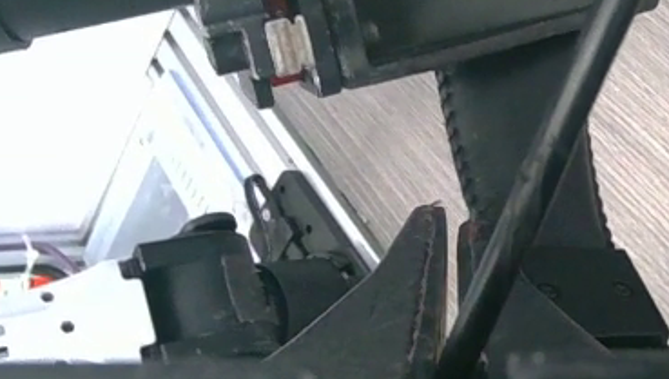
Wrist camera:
Measured from the camera, pixel 428,160 is 47.6 centimetres away.
Pixel 44,135 lies at roughly 73.2 centimetres from the camera.
Comparing pixel 414,174 with pixel 158,325, the nearer to the camera is pixel 158,325.
From the viewpoint of this photo, pixel 184,109 is 68.5 centimetres away.
The vector from pixel 428,160 to pixel 106,98 has a length of 37.0 centimetres.
Relative to the camera, pixel 106,98 sits at a depth of 73.5 centimetres.
